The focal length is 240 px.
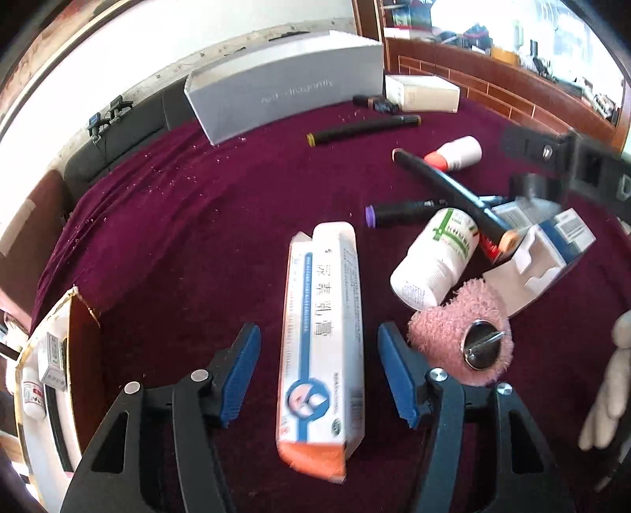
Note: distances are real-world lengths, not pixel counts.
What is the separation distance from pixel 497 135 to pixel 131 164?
25.98 inches

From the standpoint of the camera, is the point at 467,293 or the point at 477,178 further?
the point at 477,178

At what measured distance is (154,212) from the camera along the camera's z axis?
0.761 ft

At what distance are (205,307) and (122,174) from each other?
435 millimetres

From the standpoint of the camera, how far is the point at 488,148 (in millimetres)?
207

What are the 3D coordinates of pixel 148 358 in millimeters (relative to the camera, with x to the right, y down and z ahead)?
(-120, 66, 132)

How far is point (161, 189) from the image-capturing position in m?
0.260

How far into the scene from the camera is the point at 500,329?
86 millimetres

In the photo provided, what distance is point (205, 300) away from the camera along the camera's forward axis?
0.500ft

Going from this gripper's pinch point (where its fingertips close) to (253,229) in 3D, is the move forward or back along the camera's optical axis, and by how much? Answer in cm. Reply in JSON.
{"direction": "forward", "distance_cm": 5.2}

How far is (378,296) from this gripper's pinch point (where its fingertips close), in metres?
0.040

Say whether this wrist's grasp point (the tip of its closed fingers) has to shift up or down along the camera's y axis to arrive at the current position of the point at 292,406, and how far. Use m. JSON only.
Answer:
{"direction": "down", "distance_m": 0.022}

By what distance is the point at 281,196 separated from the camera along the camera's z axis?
0.200 m

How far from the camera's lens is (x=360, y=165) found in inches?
8.19

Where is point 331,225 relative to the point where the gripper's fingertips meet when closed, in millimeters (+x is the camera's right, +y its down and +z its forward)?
(10, -62, 30)

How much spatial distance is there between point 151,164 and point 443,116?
475 mm

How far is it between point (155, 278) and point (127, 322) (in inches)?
1.82

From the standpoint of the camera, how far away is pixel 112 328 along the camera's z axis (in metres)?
0.151

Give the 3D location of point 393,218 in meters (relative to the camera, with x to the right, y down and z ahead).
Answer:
(0.051, -0.032, 0.153)

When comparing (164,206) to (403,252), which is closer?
(403,252)

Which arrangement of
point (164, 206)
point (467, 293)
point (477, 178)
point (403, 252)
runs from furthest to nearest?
point (164, 206)
point (477, 178)
point (403, 252)
point (467, 293)

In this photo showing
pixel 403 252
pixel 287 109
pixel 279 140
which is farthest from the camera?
pixel 287 109

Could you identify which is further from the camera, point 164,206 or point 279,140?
point 279,140

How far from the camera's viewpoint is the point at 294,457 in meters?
0.076

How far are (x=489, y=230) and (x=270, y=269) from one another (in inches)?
5.49

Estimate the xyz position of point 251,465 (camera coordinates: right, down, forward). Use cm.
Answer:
(-3.4, 10.3, 9.1)

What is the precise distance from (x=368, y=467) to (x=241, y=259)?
15.3cm
